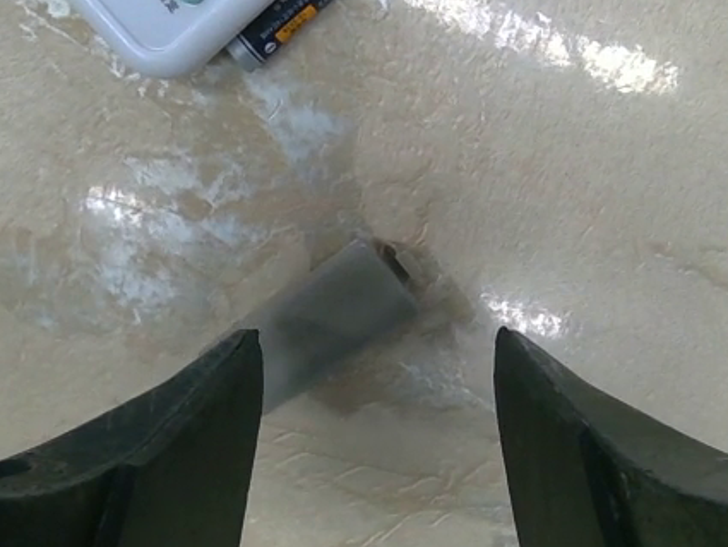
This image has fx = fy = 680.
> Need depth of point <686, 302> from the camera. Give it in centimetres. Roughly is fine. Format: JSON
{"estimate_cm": 17}
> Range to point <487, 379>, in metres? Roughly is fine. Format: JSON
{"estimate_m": 0.18}
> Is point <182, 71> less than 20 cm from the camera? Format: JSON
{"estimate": true}
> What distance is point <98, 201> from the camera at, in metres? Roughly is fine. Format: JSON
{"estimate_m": 0.16}
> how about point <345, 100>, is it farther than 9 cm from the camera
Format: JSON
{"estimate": true}
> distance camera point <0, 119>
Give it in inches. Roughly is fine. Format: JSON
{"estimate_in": 6}
